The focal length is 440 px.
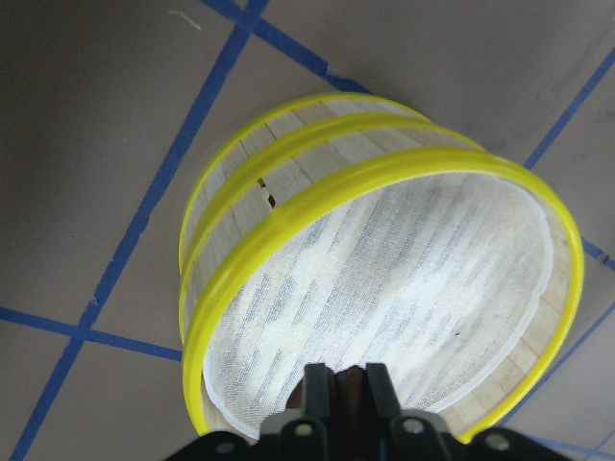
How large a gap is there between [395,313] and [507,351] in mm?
89

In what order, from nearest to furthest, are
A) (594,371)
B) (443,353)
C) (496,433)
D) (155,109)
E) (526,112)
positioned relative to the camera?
(496,433) < (155,109) < (443,353) < (526,112) < (594,371)

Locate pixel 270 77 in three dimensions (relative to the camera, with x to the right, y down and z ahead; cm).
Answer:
(-2.5, -9.2, 26.7)

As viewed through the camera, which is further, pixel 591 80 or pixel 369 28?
pixel 591 80

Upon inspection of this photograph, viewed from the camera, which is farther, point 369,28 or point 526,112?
point 526,112

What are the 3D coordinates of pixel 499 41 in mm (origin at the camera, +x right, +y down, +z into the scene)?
(127, -127, 300)

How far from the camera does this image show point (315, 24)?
0.260m

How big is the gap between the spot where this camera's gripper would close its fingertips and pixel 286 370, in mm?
115

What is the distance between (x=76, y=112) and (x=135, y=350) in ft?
0.582

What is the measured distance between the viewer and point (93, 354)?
324 millimetres

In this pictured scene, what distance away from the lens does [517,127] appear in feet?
1.107

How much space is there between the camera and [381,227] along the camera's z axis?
23.8cm

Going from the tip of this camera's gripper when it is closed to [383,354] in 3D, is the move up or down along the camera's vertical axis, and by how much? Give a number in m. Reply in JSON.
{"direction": "down", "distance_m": 0.022}

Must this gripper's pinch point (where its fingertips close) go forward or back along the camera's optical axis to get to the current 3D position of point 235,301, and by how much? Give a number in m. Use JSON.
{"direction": "forward", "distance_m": 0.072}

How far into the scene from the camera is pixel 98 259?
29.1 cm

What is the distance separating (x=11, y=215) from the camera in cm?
26.2

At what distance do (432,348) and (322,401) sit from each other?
187 millimetres

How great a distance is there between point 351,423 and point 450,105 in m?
0.242

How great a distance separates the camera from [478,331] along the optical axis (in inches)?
11.74

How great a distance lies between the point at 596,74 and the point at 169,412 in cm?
43.3

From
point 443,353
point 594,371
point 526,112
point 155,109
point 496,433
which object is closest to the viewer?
point 496,433

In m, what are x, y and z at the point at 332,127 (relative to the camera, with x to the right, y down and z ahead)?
(0.011, -0.052, 0.227)

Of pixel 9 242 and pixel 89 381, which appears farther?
pixel 89 381

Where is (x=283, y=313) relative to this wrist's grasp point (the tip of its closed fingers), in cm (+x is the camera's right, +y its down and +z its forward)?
(-2.7, -1.2, 8.7)

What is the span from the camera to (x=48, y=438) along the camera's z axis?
0.349 meters

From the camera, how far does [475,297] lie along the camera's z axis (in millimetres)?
284

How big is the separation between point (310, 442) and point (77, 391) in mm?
297
